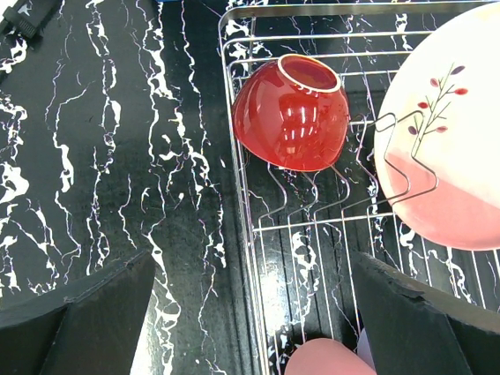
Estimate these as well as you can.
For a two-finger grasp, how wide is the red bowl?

My estimate is 0.102m.

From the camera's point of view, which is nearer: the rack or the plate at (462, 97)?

The plate, I think.

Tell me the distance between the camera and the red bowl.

About 0.284m from the camera.

